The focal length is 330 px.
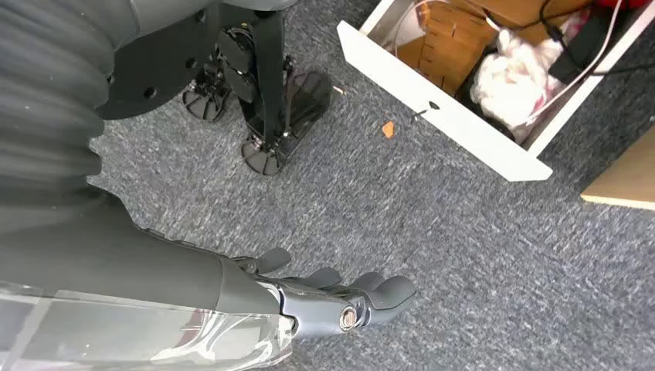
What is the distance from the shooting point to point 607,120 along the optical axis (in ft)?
2.492

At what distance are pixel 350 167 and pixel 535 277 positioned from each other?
513 mm

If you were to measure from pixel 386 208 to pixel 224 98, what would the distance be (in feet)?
1.713

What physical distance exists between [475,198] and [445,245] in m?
0.136

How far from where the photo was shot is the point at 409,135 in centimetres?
83.6

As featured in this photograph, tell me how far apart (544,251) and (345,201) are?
484 millimetres

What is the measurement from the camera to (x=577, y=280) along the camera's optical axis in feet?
2.507

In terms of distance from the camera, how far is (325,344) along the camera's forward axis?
2.766 feet

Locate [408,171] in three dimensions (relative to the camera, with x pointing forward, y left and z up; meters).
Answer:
(0.834, -0.204, 0.044)

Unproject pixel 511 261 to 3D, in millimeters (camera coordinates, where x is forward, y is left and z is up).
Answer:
(788, -441, -172)

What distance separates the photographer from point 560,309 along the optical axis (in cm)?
76.7

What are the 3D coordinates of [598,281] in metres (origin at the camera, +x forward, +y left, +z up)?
(0.757, -0.623, -0.212)

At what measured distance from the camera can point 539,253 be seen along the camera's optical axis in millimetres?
779

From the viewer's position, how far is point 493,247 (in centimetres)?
79.6

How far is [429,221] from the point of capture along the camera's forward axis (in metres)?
0.822

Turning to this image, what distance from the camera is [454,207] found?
0.814m

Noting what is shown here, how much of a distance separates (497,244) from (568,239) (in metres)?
0.159

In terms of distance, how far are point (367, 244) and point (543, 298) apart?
0.428m
